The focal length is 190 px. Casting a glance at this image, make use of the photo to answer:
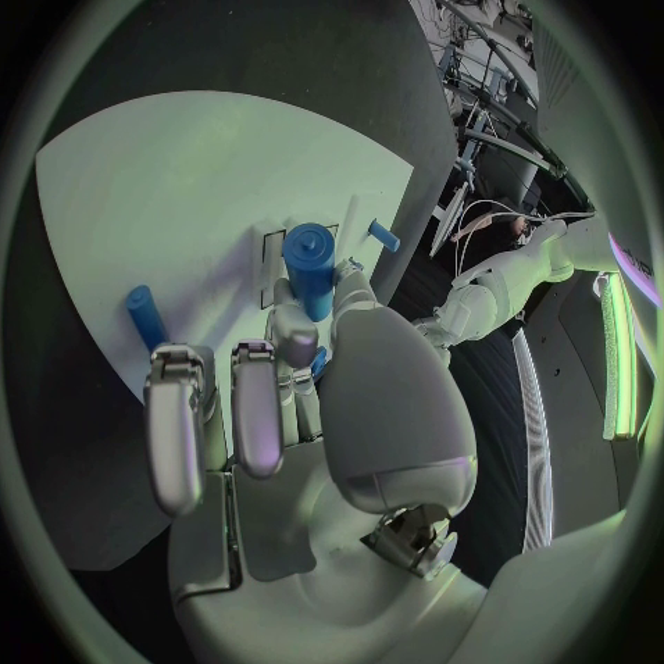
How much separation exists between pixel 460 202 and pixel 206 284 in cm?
179.0

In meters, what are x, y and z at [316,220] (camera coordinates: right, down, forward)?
(-0.013, -0.072, 0.140)

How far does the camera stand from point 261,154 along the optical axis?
3.30 inches

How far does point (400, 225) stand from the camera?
35.7cm

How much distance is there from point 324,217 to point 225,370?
144 mm

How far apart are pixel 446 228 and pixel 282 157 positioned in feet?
5.748

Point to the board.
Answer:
(164, 178)

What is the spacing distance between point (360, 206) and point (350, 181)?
31 millimetres

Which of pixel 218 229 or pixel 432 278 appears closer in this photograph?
pixel 218 229

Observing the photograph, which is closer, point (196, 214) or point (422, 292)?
point (196, 214)

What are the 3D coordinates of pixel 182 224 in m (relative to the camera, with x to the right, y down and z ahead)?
(-0.076, -0.044, 0.070)

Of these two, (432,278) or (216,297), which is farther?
(432,278)

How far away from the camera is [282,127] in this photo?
8.2 cm

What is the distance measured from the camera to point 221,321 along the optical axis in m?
0.127

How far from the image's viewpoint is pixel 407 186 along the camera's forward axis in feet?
0.914

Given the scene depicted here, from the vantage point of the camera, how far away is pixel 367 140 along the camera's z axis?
0.458ft

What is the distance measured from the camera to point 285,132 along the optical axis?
0.085 m

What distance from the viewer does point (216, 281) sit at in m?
0.106
